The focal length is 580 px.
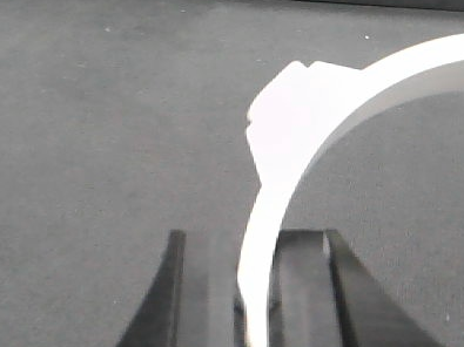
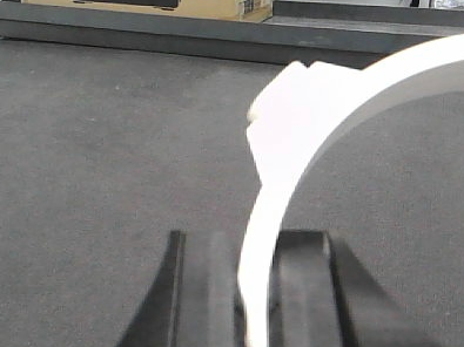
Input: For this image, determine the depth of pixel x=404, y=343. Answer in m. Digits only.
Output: 0.080
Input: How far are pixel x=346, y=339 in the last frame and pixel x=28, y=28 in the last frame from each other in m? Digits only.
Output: 1.240
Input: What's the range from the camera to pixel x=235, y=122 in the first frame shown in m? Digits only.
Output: 0.677
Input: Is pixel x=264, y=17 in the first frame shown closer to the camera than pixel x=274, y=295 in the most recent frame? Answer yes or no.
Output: No.
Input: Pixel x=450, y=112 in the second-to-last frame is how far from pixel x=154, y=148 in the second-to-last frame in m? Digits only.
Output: 0.339
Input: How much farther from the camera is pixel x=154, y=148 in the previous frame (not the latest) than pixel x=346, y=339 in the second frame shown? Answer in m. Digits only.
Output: 0.566
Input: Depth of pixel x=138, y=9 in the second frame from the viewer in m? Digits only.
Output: 1.108
